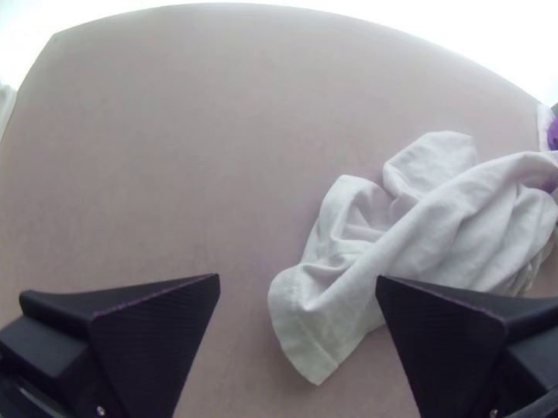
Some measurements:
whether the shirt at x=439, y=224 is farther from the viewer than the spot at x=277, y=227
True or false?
false
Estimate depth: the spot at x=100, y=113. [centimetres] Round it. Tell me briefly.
Close to 21 cm.
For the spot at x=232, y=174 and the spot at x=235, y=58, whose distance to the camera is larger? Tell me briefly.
The spot at x=235, y=58 is more distant.
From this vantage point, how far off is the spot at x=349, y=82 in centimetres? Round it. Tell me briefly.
That's 27 cm.
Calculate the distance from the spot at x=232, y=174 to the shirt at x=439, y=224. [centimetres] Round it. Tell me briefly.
Just about 15 cm.
